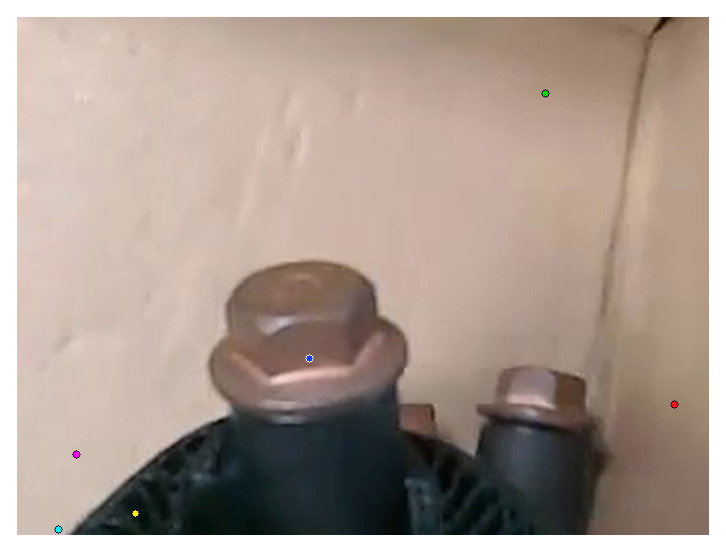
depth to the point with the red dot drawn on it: 6.2in
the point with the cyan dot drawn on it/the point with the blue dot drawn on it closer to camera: the point with the blue dot drawn on it
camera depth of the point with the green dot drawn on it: 7.3in
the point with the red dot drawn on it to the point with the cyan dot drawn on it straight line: 4.0in
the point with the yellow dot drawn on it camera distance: 4.3in
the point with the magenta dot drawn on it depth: 6.7in
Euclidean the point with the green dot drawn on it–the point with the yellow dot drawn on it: 4.4in
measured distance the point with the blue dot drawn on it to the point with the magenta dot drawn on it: 3.0in
